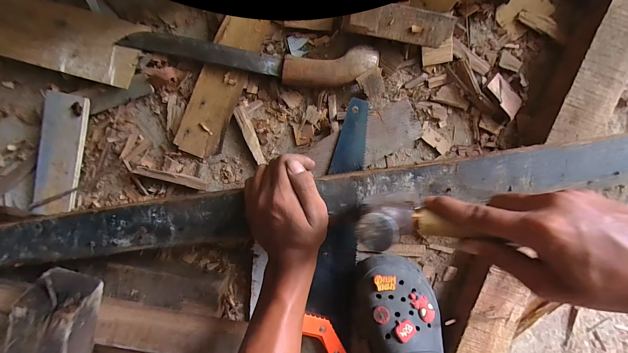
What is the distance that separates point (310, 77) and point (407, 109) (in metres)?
0.140

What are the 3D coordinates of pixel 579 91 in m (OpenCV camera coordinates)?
(0.329, -0.106, 0.337)

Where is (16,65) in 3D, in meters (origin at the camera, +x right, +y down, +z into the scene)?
(-0.437, -0.164, 0.399)

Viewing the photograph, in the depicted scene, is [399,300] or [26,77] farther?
[26,77]

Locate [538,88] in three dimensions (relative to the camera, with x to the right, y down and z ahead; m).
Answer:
(0.317, -0.124, 0.385)

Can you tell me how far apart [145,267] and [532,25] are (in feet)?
2.103

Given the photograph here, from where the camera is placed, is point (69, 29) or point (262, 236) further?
point (69, 29)

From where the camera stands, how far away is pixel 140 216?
1.063 ft

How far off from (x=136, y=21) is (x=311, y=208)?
0.392 metres

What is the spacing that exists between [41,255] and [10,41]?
12.41 inches

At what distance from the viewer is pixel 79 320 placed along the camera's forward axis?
11.82 inches

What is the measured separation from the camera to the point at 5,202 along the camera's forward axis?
0.419 m

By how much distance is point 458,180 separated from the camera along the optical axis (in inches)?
12.34

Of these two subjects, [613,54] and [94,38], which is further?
[94,38]

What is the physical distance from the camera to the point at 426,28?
1.153 feet

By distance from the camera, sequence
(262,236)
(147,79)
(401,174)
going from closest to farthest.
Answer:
1. (262,236)
2. (401,174)
3. (147,79)

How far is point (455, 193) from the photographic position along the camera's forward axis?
0.314 metres

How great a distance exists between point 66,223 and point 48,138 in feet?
0.512

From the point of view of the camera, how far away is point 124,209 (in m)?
0.322

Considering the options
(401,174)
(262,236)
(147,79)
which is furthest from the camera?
(147,79)

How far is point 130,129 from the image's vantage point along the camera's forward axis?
1.352 feet

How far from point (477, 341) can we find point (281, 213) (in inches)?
12.96

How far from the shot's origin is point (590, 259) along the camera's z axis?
0.175 meters
